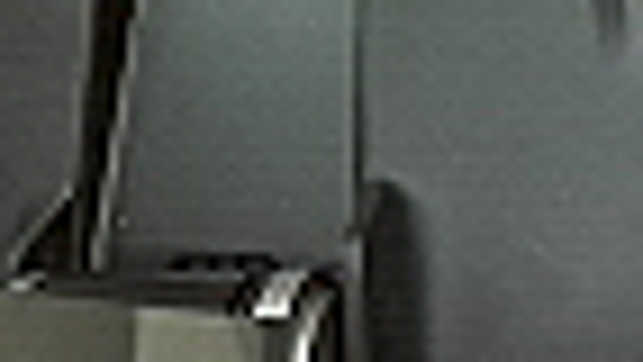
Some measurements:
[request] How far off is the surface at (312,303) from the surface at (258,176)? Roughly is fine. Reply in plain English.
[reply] From the surface at (258,176) to the surface at (312,303) it is 0.14 m.
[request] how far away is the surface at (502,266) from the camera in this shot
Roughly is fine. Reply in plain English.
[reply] The camera depth at the surface at (502,266) is 0.42 m.
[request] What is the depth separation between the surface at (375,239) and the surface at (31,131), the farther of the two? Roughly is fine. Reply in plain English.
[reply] The depth of the surface at (31,131) exceeds that of the surface at (375,239) by 0.11 m.
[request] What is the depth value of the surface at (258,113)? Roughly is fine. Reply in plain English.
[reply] The depth of the surface at (258,113) is 0.51 m.
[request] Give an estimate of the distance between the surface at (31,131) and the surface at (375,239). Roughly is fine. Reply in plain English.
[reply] The distance separating the surface at (31,131) and the surface at (375,239) is roughly 0.25 m.
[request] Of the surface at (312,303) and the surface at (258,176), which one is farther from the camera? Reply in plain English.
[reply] Seen from the camera, of the surface at (258,176) and the surface at (312,303) the further one is the surface at (258,176).
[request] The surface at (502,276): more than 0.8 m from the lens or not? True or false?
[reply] False.
